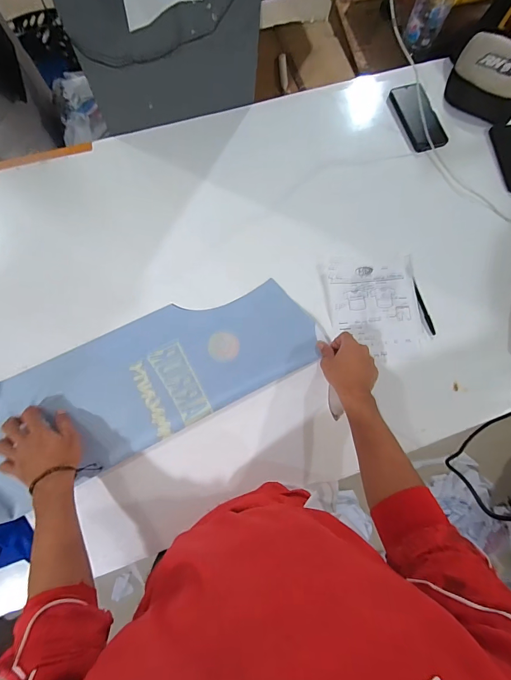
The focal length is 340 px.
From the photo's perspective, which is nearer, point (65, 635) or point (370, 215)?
point (65, 635)

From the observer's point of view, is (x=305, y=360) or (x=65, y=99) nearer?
(x=305, y=360)

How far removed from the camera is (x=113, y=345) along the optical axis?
621 millimetres

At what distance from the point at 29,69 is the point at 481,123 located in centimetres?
148.8

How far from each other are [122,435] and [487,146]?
0.975 m

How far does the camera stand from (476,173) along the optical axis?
0.753 metres

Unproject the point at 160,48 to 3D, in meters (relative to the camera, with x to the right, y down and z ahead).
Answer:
(-0.161, -0.495, 0.576)

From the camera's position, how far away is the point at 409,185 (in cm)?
74.1

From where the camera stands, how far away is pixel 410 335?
25.78 inches

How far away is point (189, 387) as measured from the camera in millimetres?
610

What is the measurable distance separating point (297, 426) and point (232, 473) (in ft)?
0.455

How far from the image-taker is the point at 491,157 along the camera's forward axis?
2.492 ft

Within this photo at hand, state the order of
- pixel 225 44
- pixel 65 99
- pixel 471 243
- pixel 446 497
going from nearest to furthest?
1. pixel 225 44
2. pixel 471 243
3. pixel 65 99
4. pixel 446 497

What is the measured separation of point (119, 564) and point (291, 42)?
49.90 inches

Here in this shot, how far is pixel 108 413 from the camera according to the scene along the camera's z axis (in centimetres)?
59.2

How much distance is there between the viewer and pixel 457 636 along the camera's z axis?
19.4 cm

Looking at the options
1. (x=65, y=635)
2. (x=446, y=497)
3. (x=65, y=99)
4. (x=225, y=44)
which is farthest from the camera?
(x=446, y=497)

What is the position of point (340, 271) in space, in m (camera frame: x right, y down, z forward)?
(0.170, -0.136, 0.677)

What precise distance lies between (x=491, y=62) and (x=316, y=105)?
394 millimetres

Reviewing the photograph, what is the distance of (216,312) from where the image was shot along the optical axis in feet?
2.121

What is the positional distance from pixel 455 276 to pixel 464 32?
2.706ft

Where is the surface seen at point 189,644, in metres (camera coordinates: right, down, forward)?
(-0.048, 0.225, 0.251)
